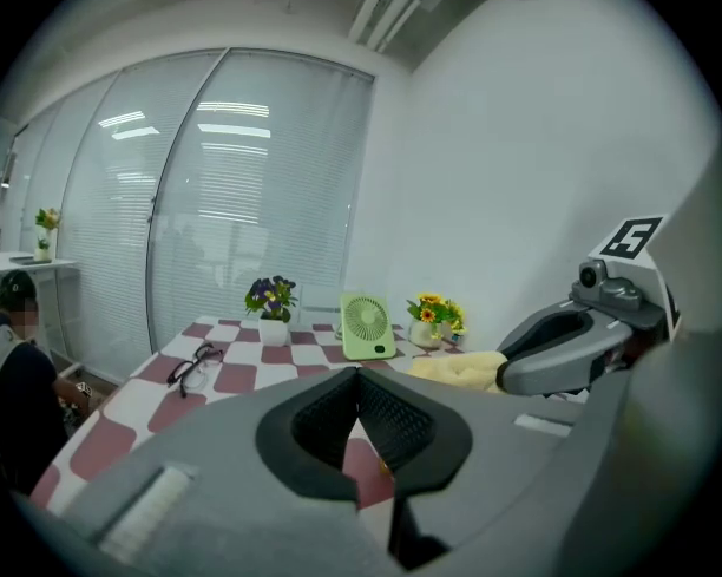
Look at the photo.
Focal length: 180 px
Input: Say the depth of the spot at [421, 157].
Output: ~804 millimeters
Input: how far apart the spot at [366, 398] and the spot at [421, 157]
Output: ~1099 millimeters
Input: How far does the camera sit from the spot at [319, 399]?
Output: ~66 millimeters
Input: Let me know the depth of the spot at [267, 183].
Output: ~740 millimeters
